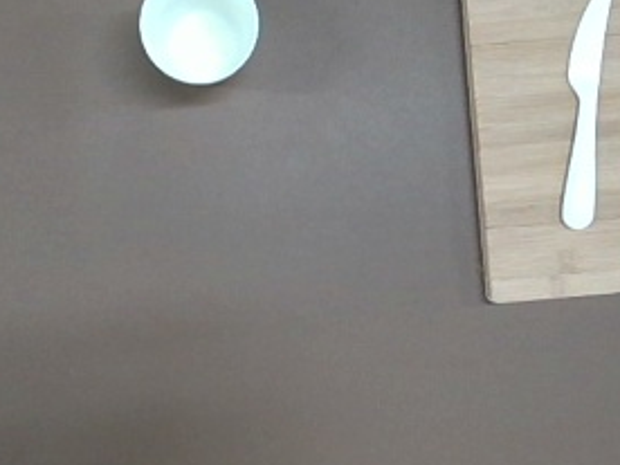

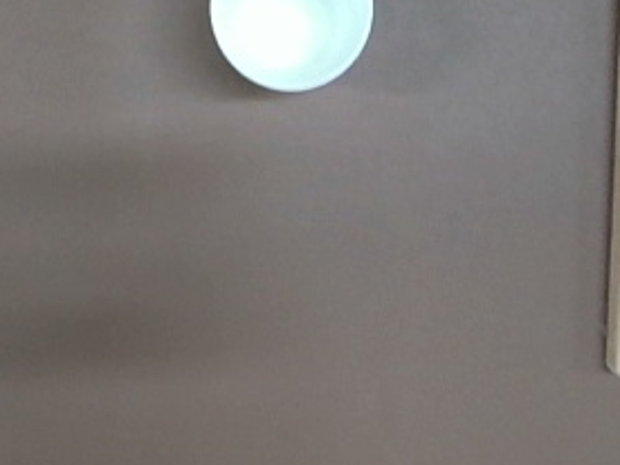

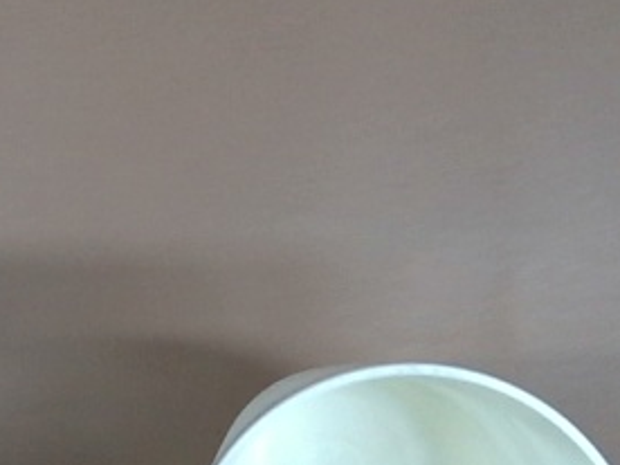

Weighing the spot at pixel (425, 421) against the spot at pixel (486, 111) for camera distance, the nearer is the spot at pixel (425, 421).
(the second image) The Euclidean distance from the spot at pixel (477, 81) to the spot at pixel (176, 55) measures 6.7 inches.
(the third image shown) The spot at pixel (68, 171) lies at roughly 10.8 inches from the camera.
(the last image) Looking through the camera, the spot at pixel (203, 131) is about 10.9 inches away.
